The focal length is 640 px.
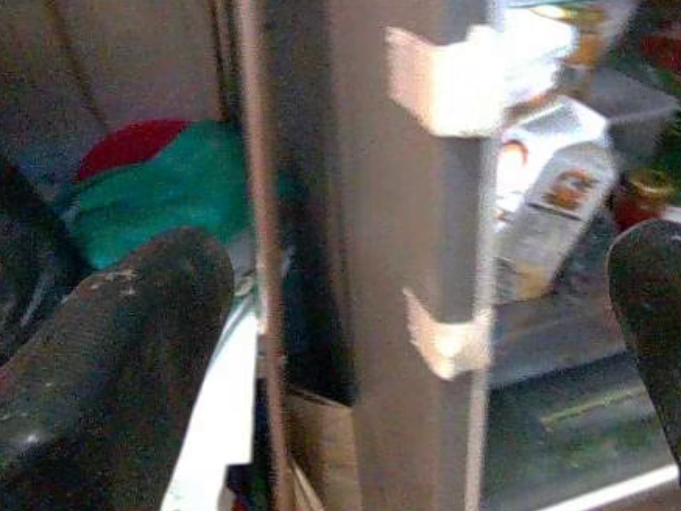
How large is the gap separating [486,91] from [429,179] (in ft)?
0.160

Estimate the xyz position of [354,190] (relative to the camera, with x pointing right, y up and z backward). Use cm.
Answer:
(1.0, 4.5, -43.9)

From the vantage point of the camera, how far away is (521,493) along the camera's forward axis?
517mm

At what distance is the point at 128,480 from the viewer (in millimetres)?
69

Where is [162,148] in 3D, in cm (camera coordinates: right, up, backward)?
(-19.8, 12.0, -71.4)

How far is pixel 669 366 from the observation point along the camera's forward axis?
0.081 m

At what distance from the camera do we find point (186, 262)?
8.8 cm

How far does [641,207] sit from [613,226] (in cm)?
2.9

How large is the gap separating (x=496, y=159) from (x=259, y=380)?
365mm

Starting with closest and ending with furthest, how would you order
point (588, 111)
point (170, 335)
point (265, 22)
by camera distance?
point (170, 335) → point (265, 22) → point (588, 111)

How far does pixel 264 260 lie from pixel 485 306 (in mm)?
219

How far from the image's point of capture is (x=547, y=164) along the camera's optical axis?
457mm

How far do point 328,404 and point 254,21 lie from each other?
18.63 inches

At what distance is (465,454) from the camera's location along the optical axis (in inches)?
15.54

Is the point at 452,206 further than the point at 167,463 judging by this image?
Yes

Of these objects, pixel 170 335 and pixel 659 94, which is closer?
pixel 170 335

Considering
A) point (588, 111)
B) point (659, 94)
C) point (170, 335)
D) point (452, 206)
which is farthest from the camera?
point (659, 94)

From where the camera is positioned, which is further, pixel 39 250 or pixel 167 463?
pixel 39 250

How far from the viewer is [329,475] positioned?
0.802 metres

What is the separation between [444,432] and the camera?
377mm

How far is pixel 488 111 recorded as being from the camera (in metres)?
0.257

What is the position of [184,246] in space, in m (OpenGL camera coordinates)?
(-0.022, 0.001, -0.090)

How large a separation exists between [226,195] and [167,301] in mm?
544
